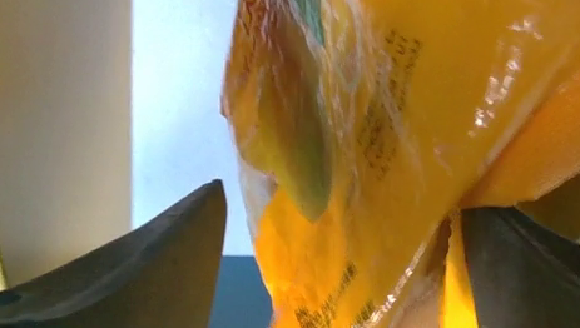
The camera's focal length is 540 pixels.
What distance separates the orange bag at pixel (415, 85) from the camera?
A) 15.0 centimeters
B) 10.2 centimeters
B)
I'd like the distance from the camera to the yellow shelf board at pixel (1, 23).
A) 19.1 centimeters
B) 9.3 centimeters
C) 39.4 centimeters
B)
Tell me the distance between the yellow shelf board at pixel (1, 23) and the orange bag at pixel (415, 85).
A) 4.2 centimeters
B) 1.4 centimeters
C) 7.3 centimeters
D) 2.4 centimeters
C)
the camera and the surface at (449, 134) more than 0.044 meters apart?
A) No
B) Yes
B)
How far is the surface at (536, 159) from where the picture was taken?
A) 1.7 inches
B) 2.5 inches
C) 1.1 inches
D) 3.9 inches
D)
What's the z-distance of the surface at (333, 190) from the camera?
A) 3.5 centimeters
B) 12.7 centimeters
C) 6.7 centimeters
B)
